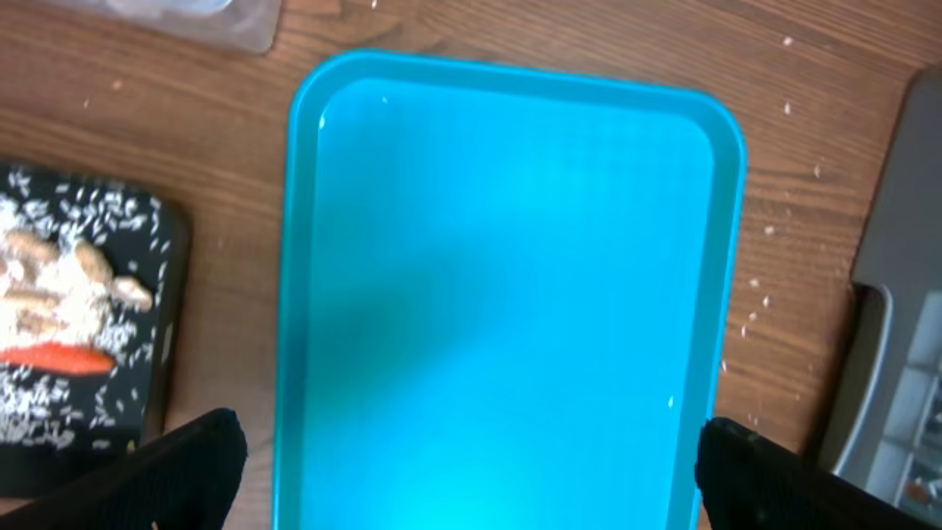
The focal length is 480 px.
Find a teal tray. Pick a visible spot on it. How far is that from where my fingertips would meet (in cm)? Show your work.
Where the fingertips would meet: at (468, 435), depth: about 9.5 cm
Teal tray: at (515, 196), depth: about 32.4 cm
Forward = object depth - fingertip depth = 32.4 - 9.5 = 22.9 cm
Right of the fingertips: about 3.0 cm
Down from the fingertips: about -8.1 cm
Straight-line distance = sqrt(forward^2 + right^2 + down^2) = sqrt(22.9^2 + 3.0^2 + (-8.1)^2) = 24.5 cm
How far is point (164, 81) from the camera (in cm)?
28.9
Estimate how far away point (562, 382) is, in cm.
34.4
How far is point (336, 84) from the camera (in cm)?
29.6
